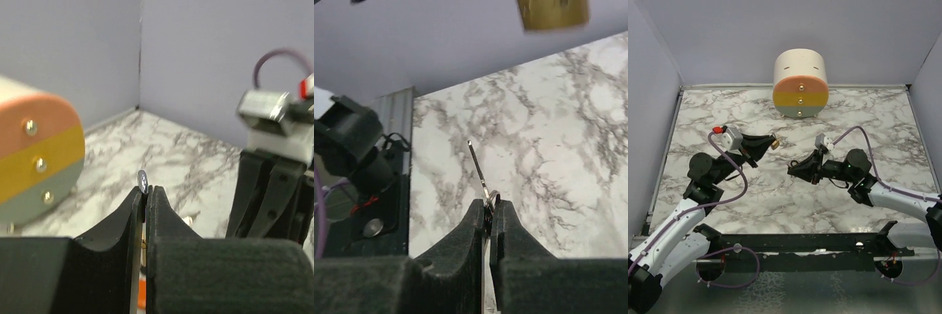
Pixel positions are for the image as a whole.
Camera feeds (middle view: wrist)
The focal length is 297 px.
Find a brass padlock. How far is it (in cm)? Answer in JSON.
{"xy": [550, 5], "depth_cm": 12.2}
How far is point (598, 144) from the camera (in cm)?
43.8
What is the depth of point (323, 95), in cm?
37.7
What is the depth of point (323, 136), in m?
0.357
